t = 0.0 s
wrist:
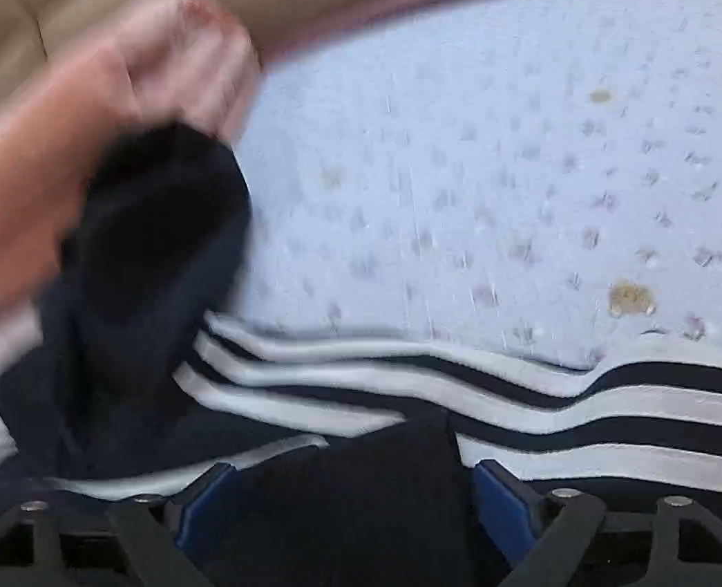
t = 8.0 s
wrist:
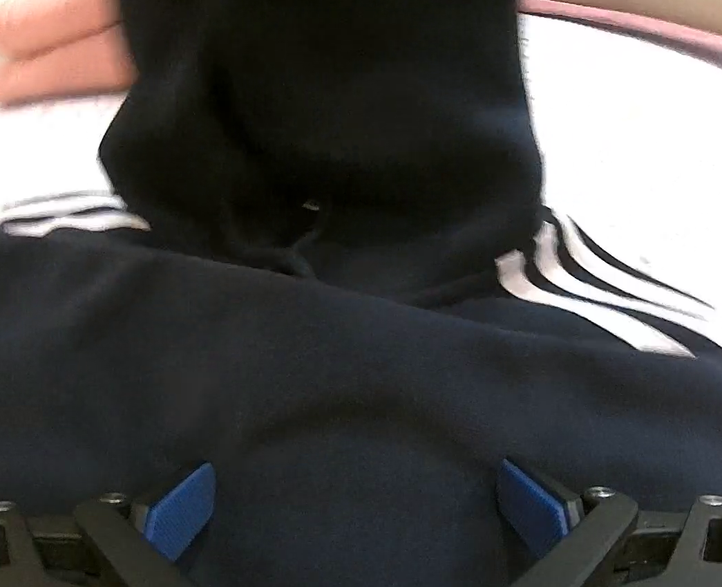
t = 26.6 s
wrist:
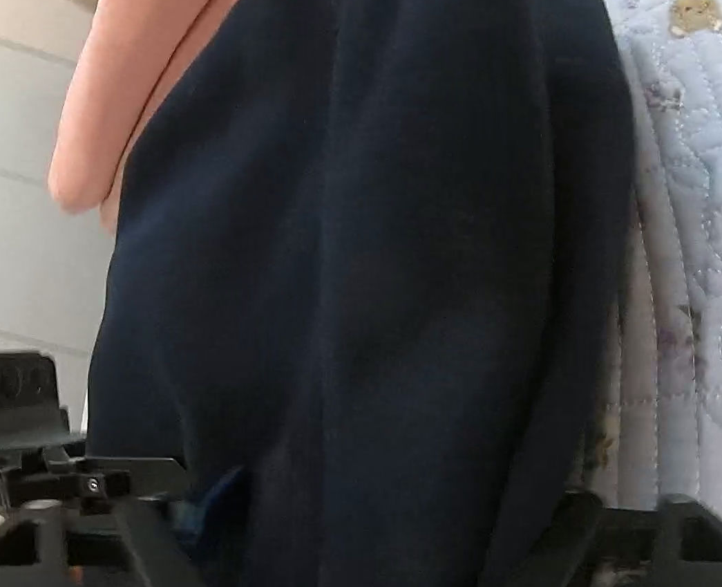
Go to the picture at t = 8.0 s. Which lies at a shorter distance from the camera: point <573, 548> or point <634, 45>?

Point <573, 548>.

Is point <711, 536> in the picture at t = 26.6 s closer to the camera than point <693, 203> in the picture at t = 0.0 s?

Yes.

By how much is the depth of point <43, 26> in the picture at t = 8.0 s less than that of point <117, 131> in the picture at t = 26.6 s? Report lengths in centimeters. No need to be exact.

14 cm.

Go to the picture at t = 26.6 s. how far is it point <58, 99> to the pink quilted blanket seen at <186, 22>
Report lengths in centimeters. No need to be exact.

Approximately 136 cm.

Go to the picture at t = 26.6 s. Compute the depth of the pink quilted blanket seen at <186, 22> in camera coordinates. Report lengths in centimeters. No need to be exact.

Approximately 45 cm.

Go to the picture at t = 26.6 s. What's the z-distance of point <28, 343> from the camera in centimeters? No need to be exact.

Approximately 125 cm.

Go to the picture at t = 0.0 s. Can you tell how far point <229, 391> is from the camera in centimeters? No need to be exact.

Approximately 25 cm.

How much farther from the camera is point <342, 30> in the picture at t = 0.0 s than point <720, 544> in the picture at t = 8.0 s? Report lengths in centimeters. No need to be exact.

72 cm.

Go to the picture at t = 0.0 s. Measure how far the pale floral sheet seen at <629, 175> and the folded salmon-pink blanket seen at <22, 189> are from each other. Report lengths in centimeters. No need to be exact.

Approximately 54 cm.

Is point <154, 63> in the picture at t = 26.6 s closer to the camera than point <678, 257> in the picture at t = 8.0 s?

No.

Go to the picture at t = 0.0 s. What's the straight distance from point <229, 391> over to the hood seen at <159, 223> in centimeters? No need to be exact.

Approximately 16 cm.

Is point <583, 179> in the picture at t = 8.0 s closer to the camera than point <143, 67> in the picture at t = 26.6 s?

Yes.

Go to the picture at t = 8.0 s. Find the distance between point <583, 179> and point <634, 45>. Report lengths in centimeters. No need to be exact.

Approximately 53 cm.

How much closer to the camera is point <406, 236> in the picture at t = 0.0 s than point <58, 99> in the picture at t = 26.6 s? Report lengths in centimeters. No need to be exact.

114 cm.

